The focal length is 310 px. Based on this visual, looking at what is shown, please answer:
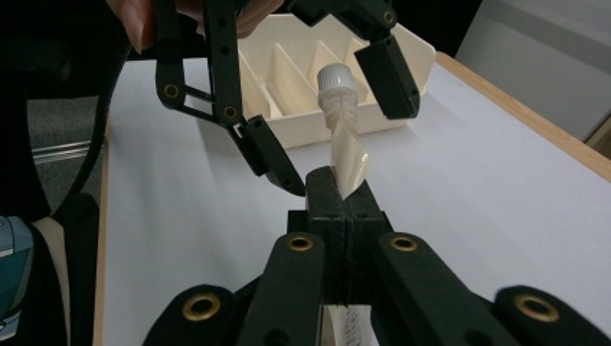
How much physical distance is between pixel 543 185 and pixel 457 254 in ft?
0.508

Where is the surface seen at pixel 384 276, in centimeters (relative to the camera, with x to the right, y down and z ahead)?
(1.7, 2.2, 6.6)

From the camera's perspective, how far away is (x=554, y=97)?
121.8cm

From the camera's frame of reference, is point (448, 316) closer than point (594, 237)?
Yes

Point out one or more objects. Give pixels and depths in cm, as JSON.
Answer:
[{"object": "spouted pouch", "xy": [348, 163], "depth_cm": 10.5}]

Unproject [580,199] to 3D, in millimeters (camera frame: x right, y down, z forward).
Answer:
(280, 28, 316)

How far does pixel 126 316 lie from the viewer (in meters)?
0.198

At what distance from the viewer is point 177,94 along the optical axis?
0.386 feet

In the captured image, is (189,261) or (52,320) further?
(52,320)

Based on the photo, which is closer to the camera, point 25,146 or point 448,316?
point 448,316

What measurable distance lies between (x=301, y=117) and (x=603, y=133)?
1.326 m

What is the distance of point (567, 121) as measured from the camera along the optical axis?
1198 mm

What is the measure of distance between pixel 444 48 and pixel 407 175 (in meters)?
1.471

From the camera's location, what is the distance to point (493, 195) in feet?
1.018

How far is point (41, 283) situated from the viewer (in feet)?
0.880

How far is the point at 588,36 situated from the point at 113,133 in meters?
1.464

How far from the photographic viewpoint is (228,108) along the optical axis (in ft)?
0.414

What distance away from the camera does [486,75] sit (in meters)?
1.481
